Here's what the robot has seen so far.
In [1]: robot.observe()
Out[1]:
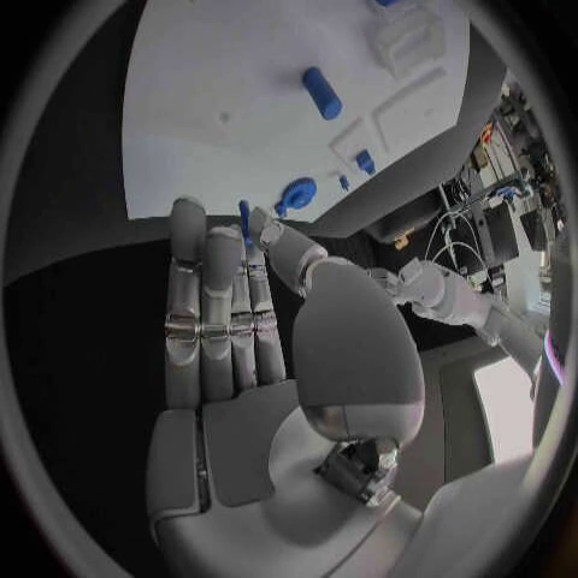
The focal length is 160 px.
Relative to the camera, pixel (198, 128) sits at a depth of 10 cm.
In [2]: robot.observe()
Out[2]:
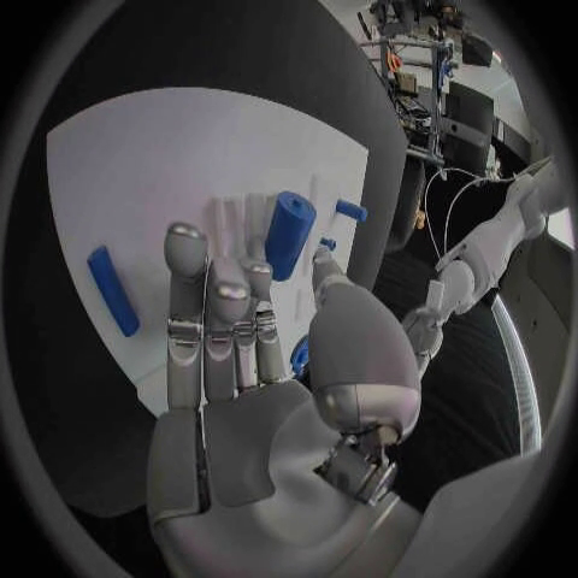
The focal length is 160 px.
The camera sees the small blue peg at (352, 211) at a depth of 19 cm.
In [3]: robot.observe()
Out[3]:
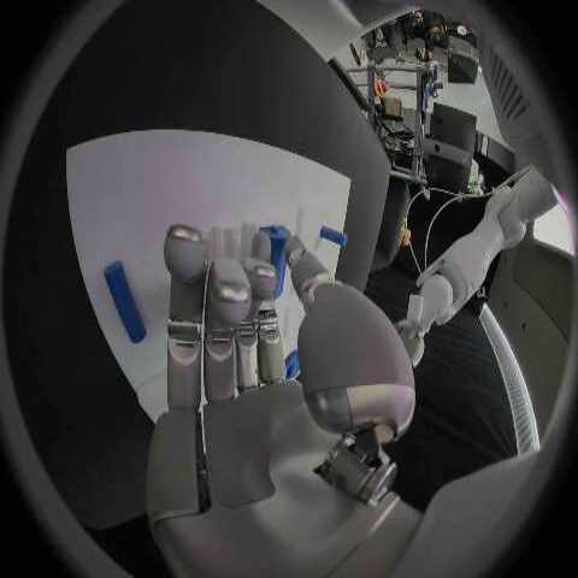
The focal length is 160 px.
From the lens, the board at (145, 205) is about 8 cm away.
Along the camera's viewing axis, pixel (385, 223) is 113 cm out.
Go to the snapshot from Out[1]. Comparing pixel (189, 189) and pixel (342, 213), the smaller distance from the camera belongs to pixel (189, 189).
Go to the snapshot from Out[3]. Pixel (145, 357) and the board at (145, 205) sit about 11 cm from each other.
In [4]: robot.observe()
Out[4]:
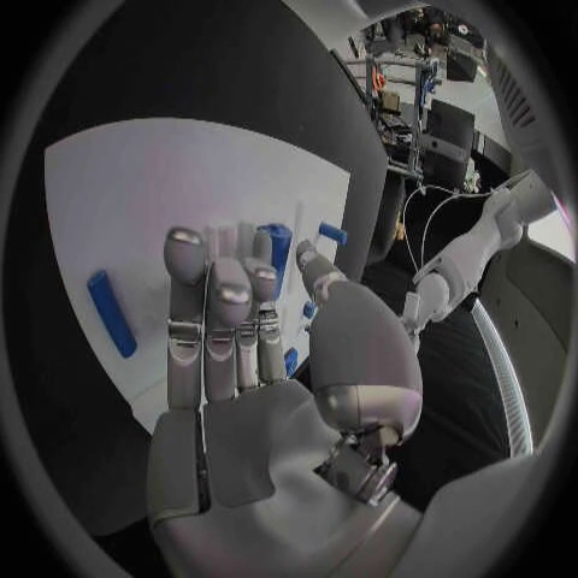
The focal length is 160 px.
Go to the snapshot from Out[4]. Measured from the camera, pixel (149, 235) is 8 cm away.
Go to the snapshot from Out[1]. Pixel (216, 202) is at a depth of 20 cm.
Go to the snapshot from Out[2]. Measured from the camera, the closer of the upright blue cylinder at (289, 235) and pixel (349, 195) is the upright blue cylinder at (289, 235).
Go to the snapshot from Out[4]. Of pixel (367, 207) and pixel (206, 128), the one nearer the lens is pixel (206, 128).
